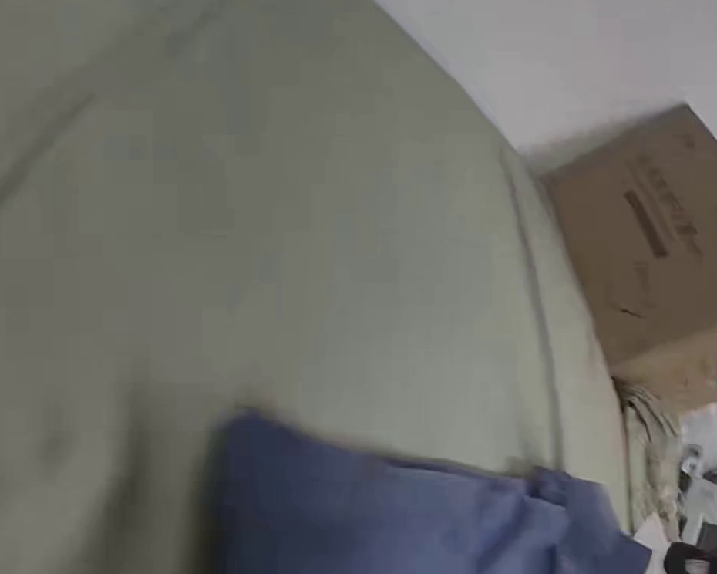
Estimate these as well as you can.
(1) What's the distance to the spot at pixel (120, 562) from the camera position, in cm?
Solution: Maybe 10.7 cm.
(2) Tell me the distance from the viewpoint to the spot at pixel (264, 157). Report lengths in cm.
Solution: About 26.1 cm from the camera.
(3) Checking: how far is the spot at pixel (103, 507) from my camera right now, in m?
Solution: It's about 0.113 m away.
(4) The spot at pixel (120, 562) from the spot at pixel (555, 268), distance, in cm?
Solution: ~78.7 cm
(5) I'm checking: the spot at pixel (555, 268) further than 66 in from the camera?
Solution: No
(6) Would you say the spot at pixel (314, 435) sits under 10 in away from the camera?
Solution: Yes
